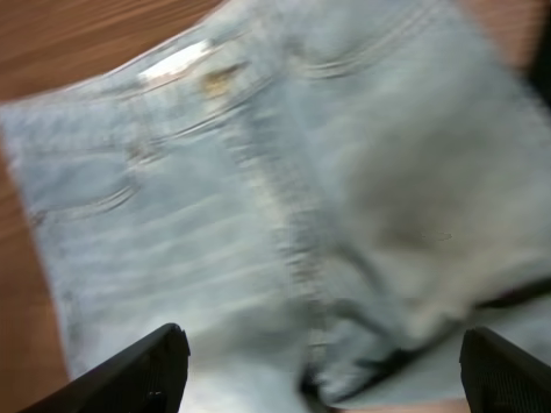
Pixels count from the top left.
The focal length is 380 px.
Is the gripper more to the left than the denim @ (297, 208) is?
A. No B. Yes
A
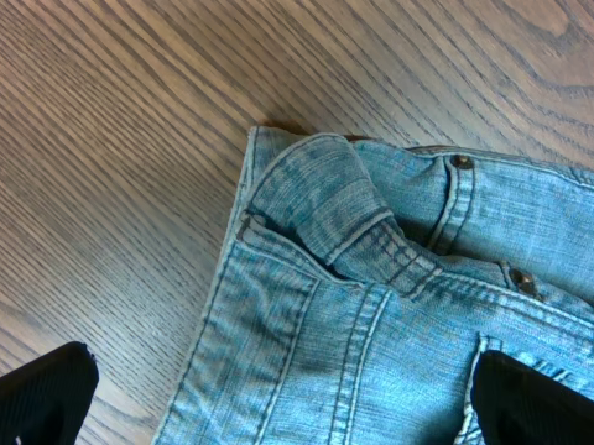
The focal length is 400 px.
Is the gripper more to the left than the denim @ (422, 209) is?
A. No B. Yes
B
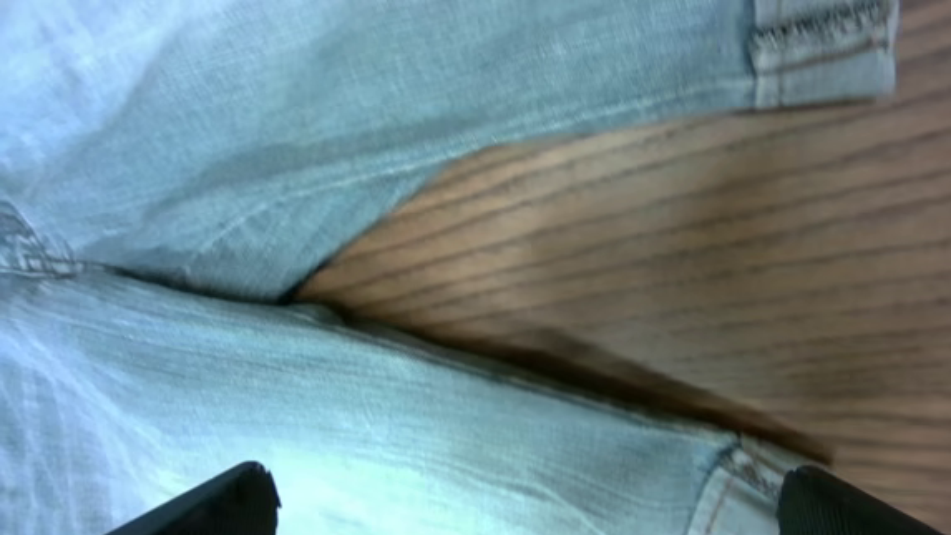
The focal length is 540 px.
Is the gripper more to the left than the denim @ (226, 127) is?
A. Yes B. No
B
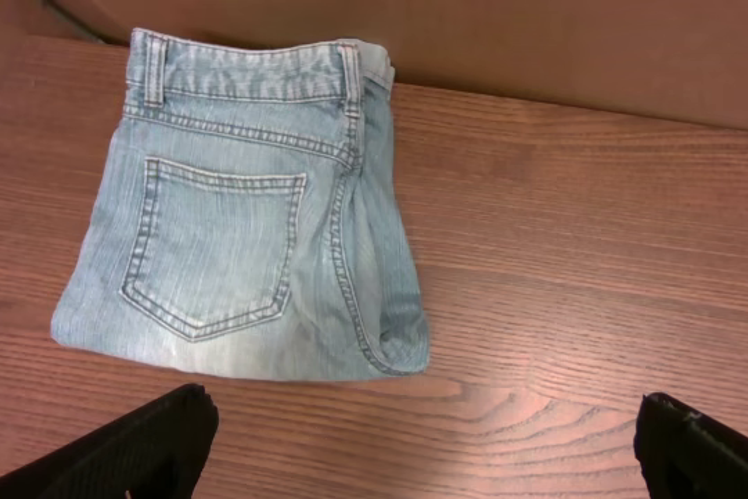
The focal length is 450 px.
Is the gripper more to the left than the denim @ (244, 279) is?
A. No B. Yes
A
